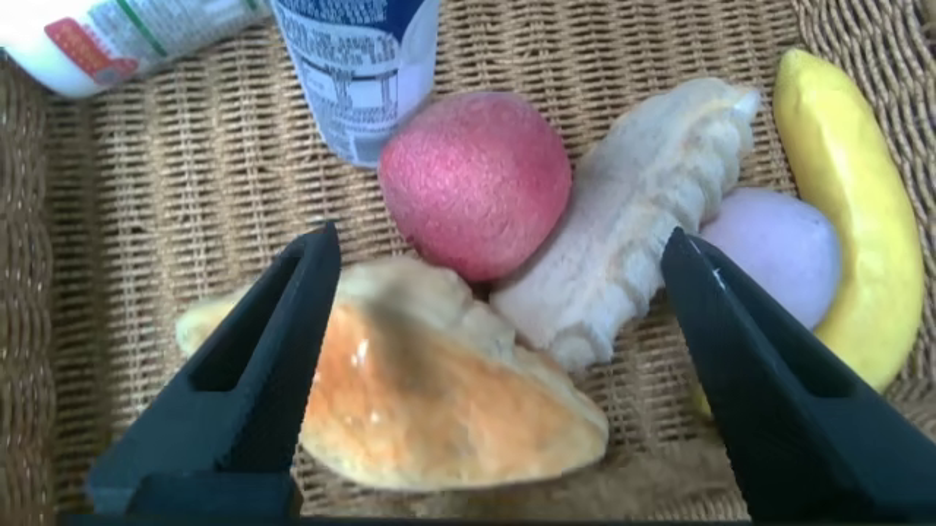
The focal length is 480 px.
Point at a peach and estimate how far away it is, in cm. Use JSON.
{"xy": [476, 170], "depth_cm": 15.5}
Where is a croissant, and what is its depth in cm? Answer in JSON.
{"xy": [658, 173], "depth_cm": 17.6}
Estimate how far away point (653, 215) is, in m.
0.175
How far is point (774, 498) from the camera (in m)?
0.083
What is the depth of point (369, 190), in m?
0.225
